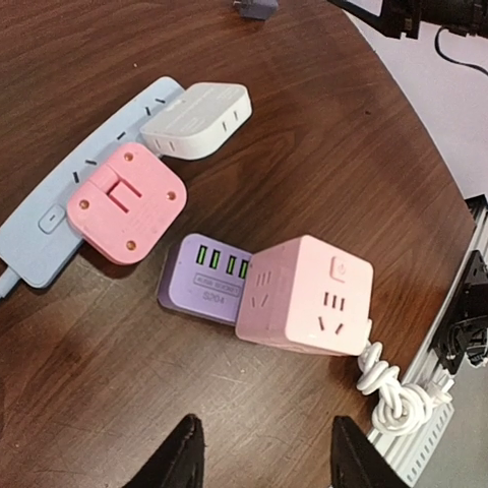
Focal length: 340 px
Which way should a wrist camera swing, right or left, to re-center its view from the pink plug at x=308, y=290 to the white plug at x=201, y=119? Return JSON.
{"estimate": "left"}
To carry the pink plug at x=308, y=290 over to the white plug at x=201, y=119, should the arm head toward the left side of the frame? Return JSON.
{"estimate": "yes"}
